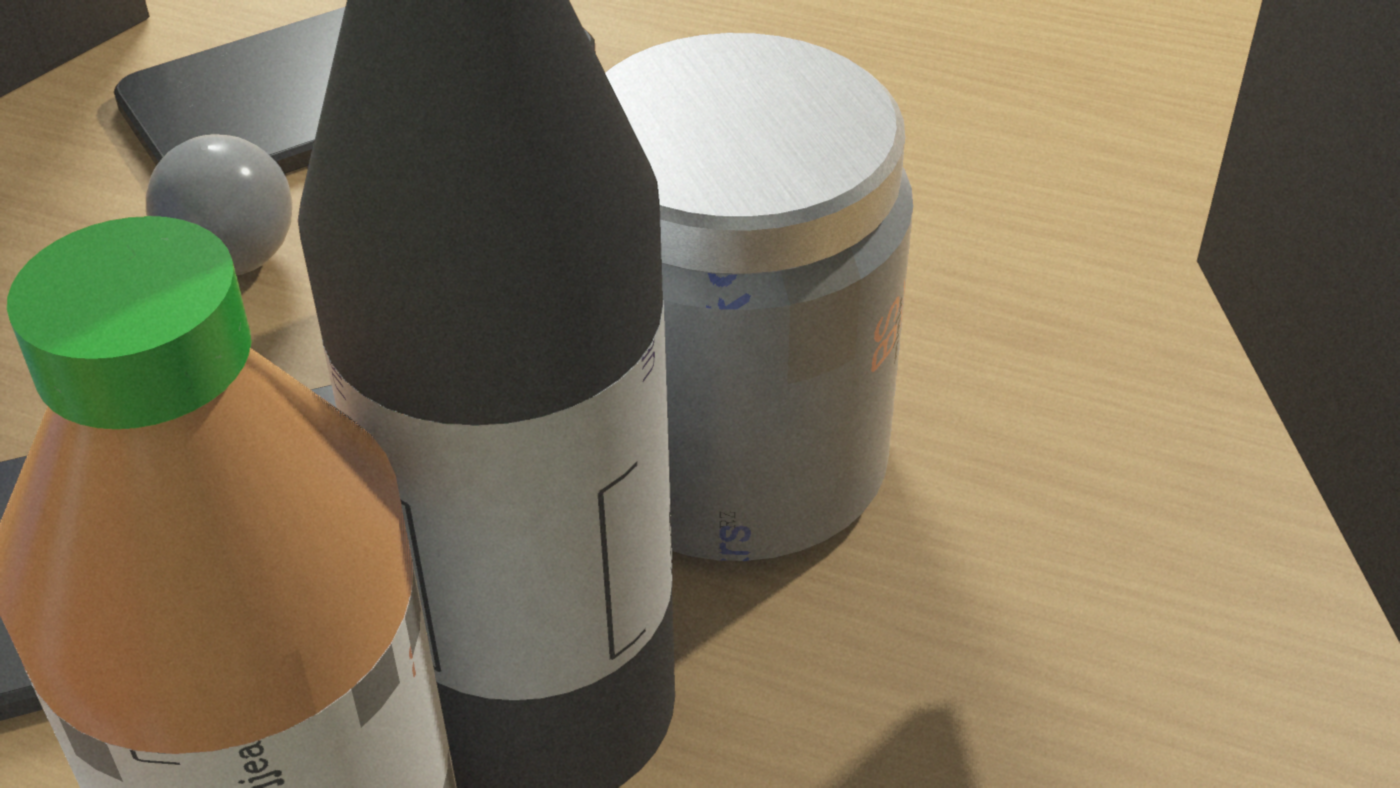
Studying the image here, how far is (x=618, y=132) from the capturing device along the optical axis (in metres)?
0.268

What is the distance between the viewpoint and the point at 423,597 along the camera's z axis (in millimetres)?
313

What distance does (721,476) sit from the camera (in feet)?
1.239

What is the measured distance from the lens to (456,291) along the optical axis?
258 millimetres

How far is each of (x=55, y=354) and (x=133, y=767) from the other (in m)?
0.072

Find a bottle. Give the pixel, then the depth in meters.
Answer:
[203, 540], 0.238 meters

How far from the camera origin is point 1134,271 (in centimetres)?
48.2

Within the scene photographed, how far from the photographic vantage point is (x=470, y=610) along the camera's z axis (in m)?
0.310

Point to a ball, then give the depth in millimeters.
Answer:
(225, 195), 456 millimeters

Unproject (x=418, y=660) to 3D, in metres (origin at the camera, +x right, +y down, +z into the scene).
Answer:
(-0.047, 0.045, 0.282)

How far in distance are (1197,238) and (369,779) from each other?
1.027 ft

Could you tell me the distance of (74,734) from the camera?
0.258 m

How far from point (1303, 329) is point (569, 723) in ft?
0.523

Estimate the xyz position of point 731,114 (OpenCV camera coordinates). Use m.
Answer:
(0.007, -0.059, 0.358)

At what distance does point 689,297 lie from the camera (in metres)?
0.344

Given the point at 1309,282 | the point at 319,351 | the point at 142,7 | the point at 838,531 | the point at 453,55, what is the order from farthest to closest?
1. the point at 142,7
2. the point at 319,351
3. the point at 838,531
4. the point at 1309,282
5. the point at 453,55

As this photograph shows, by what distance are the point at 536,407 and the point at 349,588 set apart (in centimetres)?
4.4

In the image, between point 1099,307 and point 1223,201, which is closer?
point 1223,201

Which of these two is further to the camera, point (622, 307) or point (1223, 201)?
point (1223, 201)
